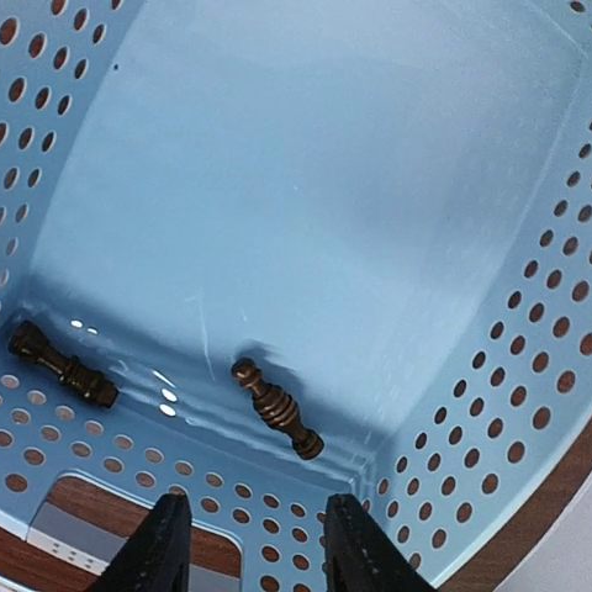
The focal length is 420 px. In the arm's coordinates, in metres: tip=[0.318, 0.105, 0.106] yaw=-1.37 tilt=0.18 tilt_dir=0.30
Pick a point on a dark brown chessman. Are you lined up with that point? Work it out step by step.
Dark brown chessman: pixel (275, 406)
Spot straight below the gripper: (259, 373)
Offset right in the image: about 0.006 m
Offset up in the image: about -0.015 m
Image right, in the arm's axes = (cos(yaw), sin(yaw)) = (cos(-1.37), sin(-1.37)) = (0.199, -0.980)
Image up, in the arm's axes = (-sin(yaw), cos(yaw)) = (0.980, 0.199)
Move = offset right * image right + offset up * image up = 0.006 * (0.199, -0.980) + (-0.015) * (0.980, 0.199) = (-0.014, -0.009) m
New position = tip + move = (0.318, 0.105) + (-0.014, -0.009) = (0.304, 0.096) m
Distance to move = sqrt((-0.014)^2 + (-0.009)^2) = 0.017 m
Lined up (within 0.02 m)? 0.017 < 0.02, so yes
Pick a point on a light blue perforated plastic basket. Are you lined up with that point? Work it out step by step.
Light blue perforated plastic basket: pixel (374, 197)
Spot straight below the gripper: (259, 373)
Offset right in the image: about 0.048 m
Offset up in the image: about 0.073 m
Image right, in the arm's axes = (cos(yaw), sin(yaw)) = (cos(-1.37), sin(-1.37)) = (0.199, -0.980)
Image up, in the arm's axes = (-sin(yaw), cos(yaw)) = (0.980, 0.199)
Move = offset right * image right + offset up * image up = 0.048 * (0.199, -0.980) + 0.073 * (0.980, 0.199) = (0.081, -0.033) m
New position = tip + move = (0.318, 0.105) + (0.081, -0.033) = (0.399, 0.072) m
Distance to move = sqrt(0.081^2 + (-0.033)^2) = 0.087 m
Lined up (within 0.02 m)? 0.087 >= 0.02, so no
